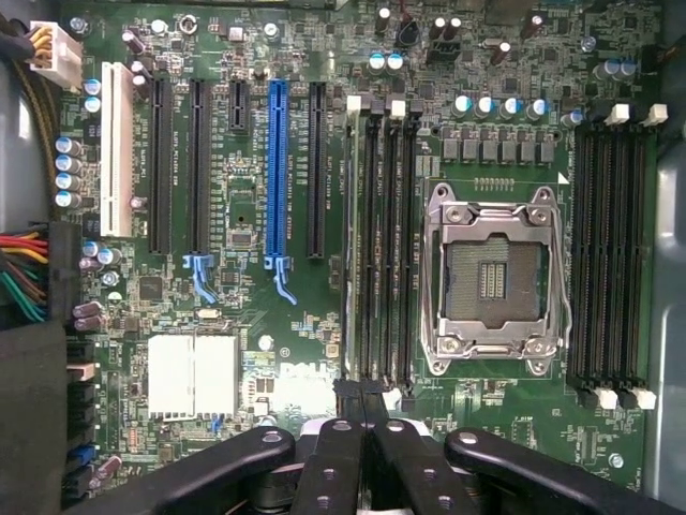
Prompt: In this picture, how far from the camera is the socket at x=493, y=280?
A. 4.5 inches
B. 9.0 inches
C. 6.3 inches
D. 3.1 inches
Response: B

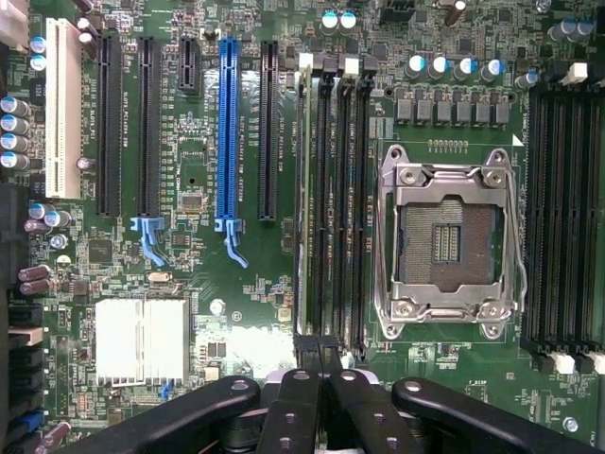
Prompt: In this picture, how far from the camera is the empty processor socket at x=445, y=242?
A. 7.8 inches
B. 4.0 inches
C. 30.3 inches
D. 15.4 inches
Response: A

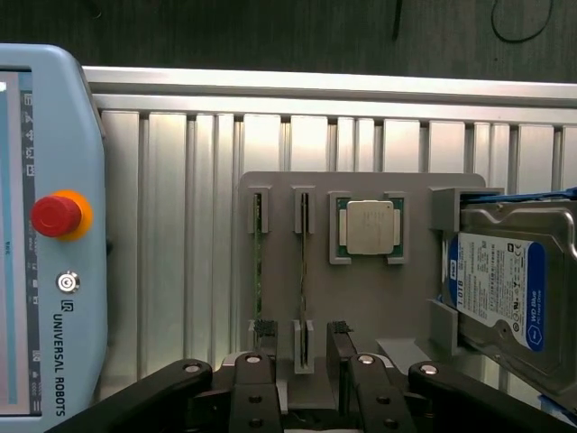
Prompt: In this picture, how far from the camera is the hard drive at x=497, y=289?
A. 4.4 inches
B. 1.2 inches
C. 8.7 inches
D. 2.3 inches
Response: C

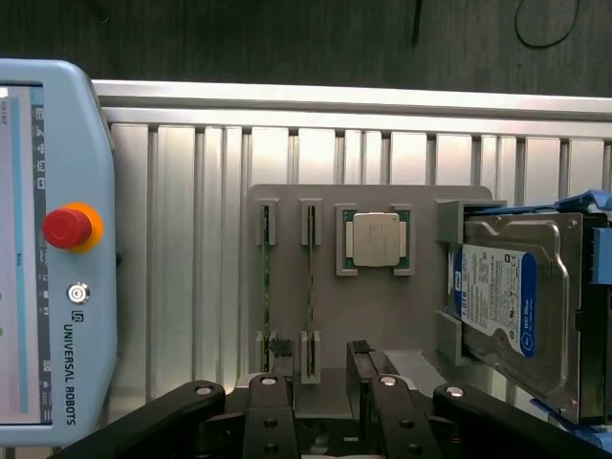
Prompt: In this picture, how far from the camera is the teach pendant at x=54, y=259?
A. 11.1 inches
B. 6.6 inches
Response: A

